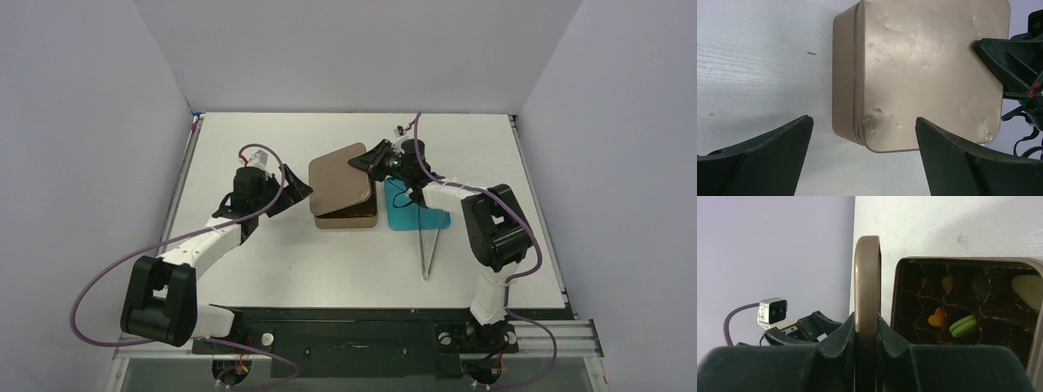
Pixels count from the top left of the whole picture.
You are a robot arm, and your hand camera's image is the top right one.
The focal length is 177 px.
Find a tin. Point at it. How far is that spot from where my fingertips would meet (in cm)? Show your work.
Where the fingertips would meet: pixel (862, 120), depth ≈ 14.9 cm
Tin: pixel (844, 82), depth ≈ 21.4 cm
Forward = object depth − fingertip depth = 21.4 − 14.9 = 6.5 cm
Right of the fingertips ≈ -2.5 cm
Down from the fingertips ≈ -3.9 cm
Straight-line distance = √(forward² + right² + down²) = √(6.5² + (-2.5)² + (-3.9)²) = 8.0 cm
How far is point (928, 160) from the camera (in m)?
0.12
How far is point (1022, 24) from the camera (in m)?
0.64
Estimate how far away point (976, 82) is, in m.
0.21
